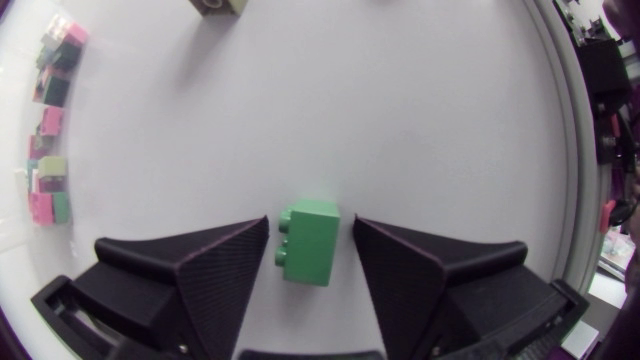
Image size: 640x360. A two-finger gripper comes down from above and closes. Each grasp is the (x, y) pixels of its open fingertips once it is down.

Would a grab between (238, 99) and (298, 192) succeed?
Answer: No

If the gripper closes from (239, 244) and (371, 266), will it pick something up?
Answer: Yes

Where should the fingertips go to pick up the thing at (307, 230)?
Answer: [[262, 228], [353, 237]]

